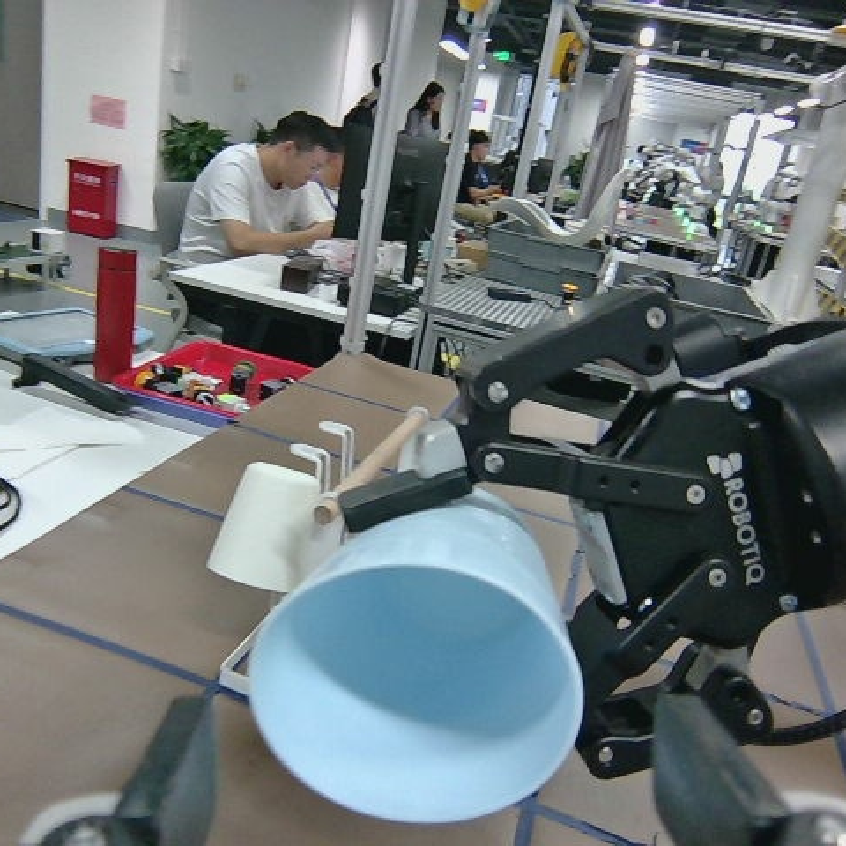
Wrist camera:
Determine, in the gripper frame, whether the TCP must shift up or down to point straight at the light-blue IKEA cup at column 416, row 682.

Down

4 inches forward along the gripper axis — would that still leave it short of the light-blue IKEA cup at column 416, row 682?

No

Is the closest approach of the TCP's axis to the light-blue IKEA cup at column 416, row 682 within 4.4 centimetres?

Yes

